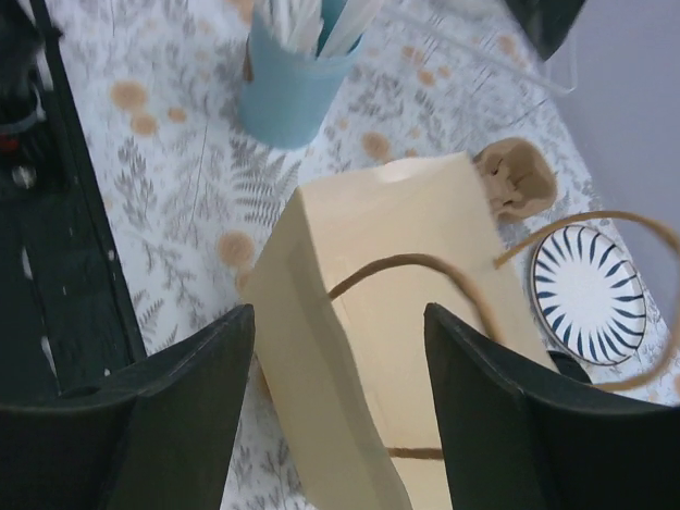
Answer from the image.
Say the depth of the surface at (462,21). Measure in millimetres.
Roughly 713 mm.

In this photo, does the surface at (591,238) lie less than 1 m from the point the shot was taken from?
Yes.

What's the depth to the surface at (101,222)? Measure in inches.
Roughly 17.3 in.

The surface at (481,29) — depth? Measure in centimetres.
Roughly 72.2 cm.

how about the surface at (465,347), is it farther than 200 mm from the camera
No.

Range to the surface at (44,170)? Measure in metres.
Roughly 0.432 m.

